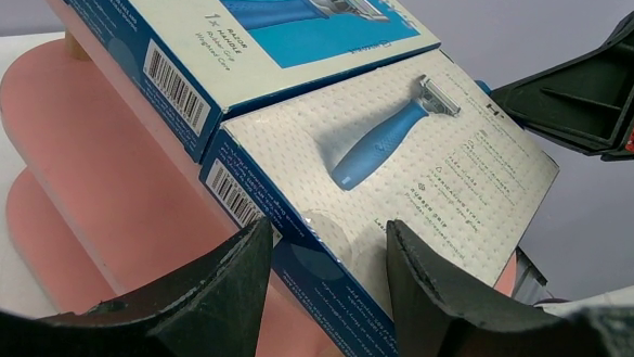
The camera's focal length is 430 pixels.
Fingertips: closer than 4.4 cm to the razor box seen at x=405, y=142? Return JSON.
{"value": false}
